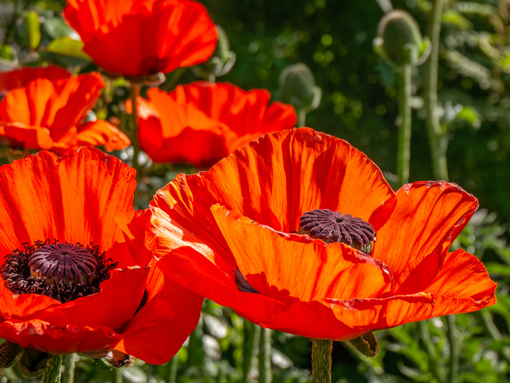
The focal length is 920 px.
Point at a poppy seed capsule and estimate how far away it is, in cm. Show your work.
Position in the image: (338, 229)
Endpoints: (300, 218), (374, 239)
Size in the image = √((374 − 300)² + (239 − 218)²) = 77 px
Real size ≈ 2.8 cm
Depth = focal length × real size ÷ size in the image = 920 × 2.8 ÷ 77 = 33.5 cm
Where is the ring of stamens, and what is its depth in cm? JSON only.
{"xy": [56, 269], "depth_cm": 32.4}
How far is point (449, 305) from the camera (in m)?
0.299
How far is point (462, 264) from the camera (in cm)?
31.6
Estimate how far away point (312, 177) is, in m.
0.352
